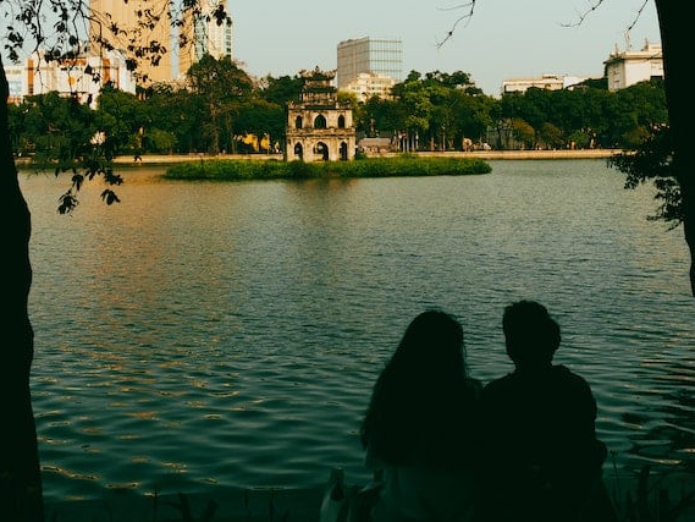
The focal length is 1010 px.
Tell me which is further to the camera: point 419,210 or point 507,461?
point 419,210

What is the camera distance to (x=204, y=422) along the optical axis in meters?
10.9

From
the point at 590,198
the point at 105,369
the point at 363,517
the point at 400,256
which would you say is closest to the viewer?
the point at 363,517

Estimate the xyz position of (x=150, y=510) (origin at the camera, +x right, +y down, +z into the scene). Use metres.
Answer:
(-1.13, 1.43, 5.85)

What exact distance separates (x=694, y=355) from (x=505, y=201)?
1428 inches

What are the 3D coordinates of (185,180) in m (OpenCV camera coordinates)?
(-11.79, -5.85, 73.80)

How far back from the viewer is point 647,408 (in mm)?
11057

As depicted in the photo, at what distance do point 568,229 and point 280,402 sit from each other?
81.5 feet

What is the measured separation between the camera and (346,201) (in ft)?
170

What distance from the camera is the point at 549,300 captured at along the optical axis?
19.5m

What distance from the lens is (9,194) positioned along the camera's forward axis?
4020mm

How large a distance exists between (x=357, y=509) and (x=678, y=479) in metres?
3.18

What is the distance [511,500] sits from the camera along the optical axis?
11.8ft

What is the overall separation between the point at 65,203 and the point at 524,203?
43.1m

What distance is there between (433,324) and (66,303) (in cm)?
1708

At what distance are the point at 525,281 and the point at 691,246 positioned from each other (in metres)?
18.7

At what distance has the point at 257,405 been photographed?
11.6 m

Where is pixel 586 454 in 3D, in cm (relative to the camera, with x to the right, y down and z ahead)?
(91, 73, 385)

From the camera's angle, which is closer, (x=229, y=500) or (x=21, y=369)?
(x=21, y=369)

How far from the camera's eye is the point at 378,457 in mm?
3933

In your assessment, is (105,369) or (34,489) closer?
(34,489)

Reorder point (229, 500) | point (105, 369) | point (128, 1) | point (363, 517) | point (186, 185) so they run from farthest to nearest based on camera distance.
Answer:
point (186, 185) → point (105, 369) → point (128, 1) → point (229, 500) → point (363, 517)

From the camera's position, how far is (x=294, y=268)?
25450mm
